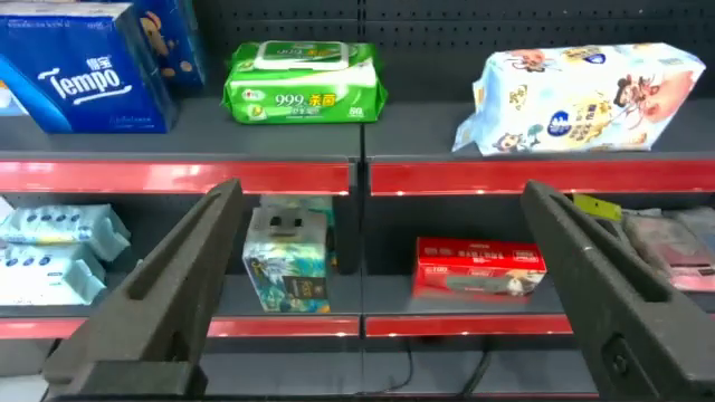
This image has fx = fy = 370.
Question: Would the tissue pack @ x=589, y=98 go between two walls 0.2 metres apart?
Answer: yes

Question: Report the depth value at the blue pack @ x=80, y=76.
Answer: 0.418 metres

Question: Tell me the distance between the blue pack @ x=80, y=76 and the tissue pack @ x=589, y=98.
Answer: 0.561 metres

Question: The length of the tissue pack @ x=589, y=98 is what?
Answer: 0.222 metres

Question: Guess how far the tissue pack @ x=589, y=98 is from the lens.
Answer: 0.385 metres

